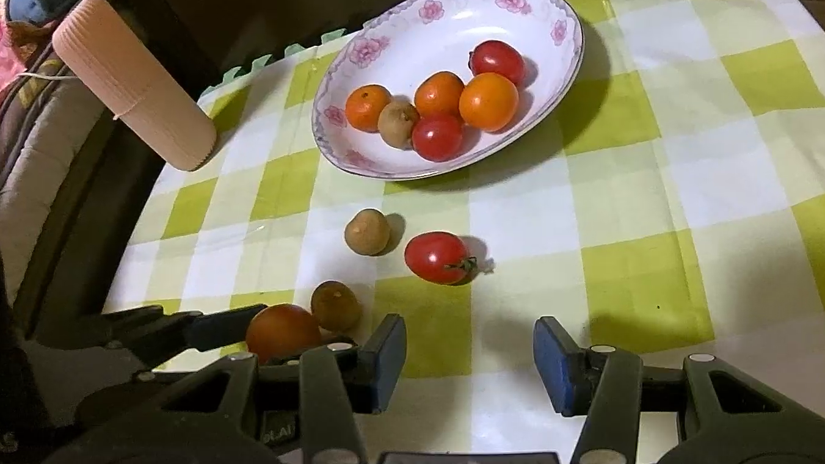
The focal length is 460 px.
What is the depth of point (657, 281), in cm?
19.5
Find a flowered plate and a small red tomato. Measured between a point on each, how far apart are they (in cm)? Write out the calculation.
Flowered plate: at (428, 35), depth ≈ 32.5 cm
Small red tomato: at (438, 258), depth ≈ 21.7 cm
Gap in the image plane ≈ 16.0 cm
Depth gap = 32.5 - 21.7 = 10.8 cm
Total distance = √(gap in the image plane² + depth gap²) = √(16.0² + 10.8²) = 19.3 cm
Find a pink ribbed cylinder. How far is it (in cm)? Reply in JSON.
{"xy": [96, 43], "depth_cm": 23.4}
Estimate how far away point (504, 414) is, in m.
0.189
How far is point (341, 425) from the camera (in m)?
0.065
